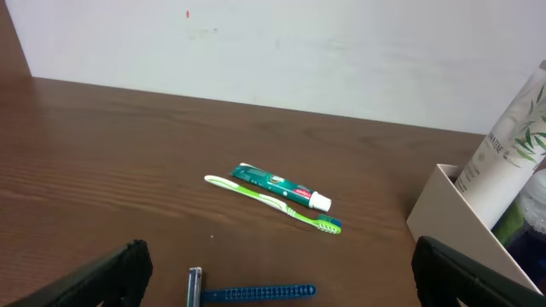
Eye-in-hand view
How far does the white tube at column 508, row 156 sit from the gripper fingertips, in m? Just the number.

0.235

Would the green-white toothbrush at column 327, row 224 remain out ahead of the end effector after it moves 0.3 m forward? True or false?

false

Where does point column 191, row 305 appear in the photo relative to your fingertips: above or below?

below

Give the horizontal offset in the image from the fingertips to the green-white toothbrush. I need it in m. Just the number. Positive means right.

+0.061

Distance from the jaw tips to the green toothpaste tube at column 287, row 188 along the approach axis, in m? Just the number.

0.230

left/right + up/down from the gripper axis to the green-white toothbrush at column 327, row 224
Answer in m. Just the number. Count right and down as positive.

+0.061, +0.144

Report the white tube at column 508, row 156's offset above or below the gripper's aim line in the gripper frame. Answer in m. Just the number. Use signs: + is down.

+0.028

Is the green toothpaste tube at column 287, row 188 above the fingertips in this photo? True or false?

true

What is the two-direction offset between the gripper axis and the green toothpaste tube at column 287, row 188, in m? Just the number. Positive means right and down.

+0.015, +0.124

